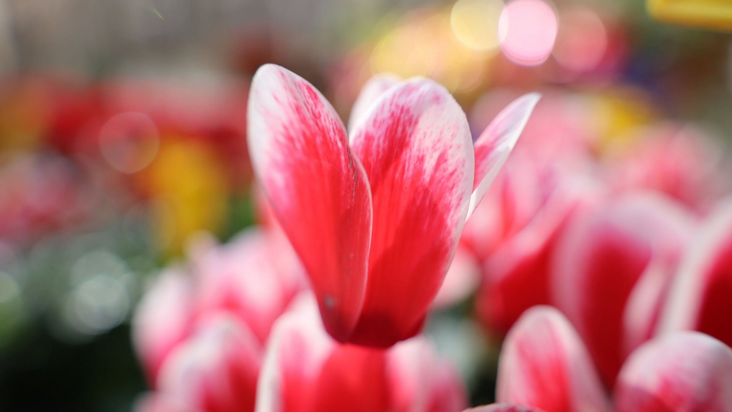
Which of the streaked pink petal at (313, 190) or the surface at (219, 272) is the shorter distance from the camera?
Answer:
the streaked pink petal at (313, 190)
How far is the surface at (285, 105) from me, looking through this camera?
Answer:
~12.0 centimeters
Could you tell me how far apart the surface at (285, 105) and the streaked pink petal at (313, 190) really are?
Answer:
~1.3 centimeters
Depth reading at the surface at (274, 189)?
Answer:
~12.2 centimeters
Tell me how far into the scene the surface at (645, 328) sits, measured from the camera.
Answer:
~13.3 centimeters
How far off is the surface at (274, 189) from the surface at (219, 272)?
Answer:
~3.7 centimeters
